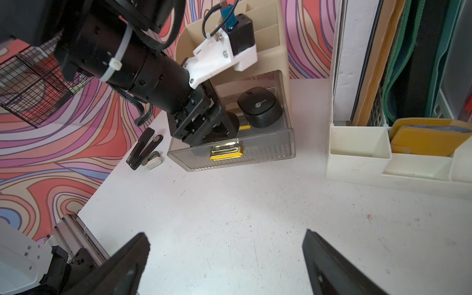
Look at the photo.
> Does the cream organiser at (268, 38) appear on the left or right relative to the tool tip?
Right.
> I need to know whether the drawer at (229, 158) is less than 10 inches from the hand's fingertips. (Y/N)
Y.
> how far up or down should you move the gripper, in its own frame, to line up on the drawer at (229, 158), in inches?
1.8 inches down.
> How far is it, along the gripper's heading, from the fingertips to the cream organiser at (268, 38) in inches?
10.3 inches.
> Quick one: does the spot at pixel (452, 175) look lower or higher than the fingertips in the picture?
Higher.
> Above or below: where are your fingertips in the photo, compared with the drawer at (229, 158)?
Below.
